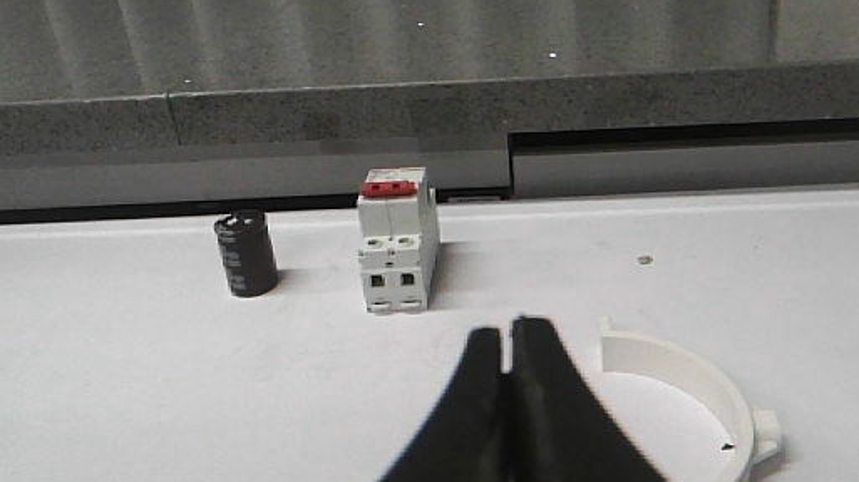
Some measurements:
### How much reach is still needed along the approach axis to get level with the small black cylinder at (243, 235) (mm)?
341 millimeters from the fingertips.

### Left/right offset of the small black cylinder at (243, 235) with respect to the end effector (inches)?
From here, 6.2 inches left.

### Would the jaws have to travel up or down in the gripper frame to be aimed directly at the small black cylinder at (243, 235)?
Go down.

